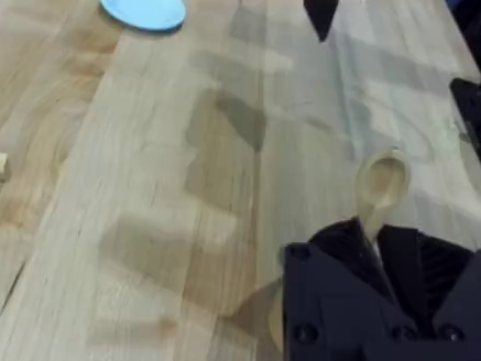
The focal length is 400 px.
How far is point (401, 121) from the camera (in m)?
0.430
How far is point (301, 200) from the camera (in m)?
0.319
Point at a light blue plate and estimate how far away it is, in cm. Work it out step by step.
Position in the image: (150, 15)
Edge pixels: (112, 15), (184, 15)
Size in pixels = 184 - 112 = 72 px
True size ~ 6.9 cm
Distance from the camera = focal length * true size / size in pixels = 400 * 6.9 / 72 = 38.3 cm
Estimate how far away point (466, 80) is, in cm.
51.5
